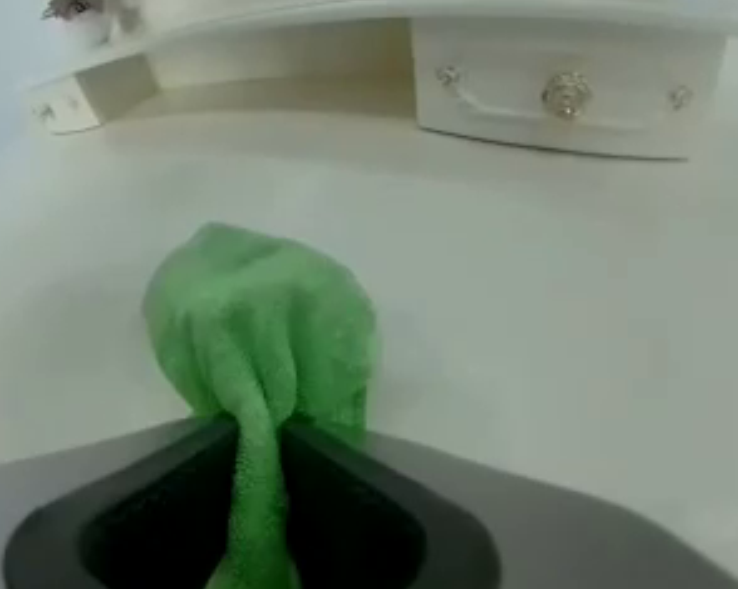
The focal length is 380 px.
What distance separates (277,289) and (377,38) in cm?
28.6

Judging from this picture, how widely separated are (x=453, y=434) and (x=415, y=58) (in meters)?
0.201

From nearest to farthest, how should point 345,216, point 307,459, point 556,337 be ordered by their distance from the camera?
point 307,459 → point 556,337 → point 345,216

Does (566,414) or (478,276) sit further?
(478,276)

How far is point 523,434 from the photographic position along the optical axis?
127 mm

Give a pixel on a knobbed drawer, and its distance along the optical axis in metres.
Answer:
[563,96], 0.173 metres

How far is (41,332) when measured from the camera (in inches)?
6.44

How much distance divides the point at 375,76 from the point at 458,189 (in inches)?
7.28

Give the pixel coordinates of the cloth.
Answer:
(267, 329)

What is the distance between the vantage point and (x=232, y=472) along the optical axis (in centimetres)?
10.0

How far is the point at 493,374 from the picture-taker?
0.141 meters

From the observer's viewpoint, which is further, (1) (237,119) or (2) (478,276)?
(1) (237,119)

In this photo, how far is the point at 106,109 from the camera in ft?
1.143

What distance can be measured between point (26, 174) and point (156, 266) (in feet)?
1.045

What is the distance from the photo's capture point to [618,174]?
7.77 inches

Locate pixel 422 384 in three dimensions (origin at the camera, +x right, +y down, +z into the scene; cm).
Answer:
(2.0, 3.3, 14.1)

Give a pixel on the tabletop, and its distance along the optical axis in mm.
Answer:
[618,304], 152 mm

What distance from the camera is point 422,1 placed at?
0.160 meters

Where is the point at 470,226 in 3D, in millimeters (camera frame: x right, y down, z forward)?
(50, -32, 186)

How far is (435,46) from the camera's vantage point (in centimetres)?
19.2
